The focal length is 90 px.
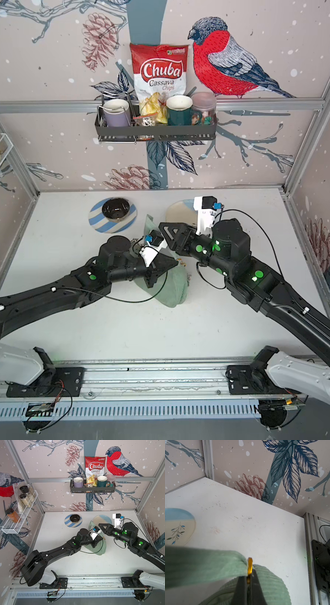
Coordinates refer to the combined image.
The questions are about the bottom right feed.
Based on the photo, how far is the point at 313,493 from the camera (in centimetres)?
51.7

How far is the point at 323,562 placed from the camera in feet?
1.08

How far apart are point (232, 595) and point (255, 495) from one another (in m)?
0.64

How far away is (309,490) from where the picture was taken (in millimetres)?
516

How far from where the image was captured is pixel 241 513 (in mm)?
472

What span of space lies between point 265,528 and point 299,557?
0.17 meters

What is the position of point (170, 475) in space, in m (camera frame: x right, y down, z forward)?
(-0.422, -0.239, 0.507)

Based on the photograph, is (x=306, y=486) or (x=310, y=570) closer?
(x=310, y=570)

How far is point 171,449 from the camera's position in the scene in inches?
18.44

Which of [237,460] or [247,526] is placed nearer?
[247,526]

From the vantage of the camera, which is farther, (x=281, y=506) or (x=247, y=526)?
(x=281, y=506)

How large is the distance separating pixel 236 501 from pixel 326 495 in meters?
0.50

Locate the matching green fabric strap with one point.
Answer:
(175, 565)

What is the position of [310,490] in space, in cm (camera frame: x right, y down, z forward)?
(35.4, -16.9, 51.7)

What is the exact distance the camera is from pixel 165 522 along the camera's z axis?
0.35m

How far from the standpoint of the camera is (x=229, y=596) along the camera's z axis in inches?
3.00

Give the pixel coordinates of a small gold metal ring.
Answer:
(249, 565)

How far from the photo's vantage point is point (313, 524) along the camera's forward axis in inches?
20.42

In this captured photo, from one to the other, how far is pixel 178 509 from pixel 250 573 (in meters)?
0.44
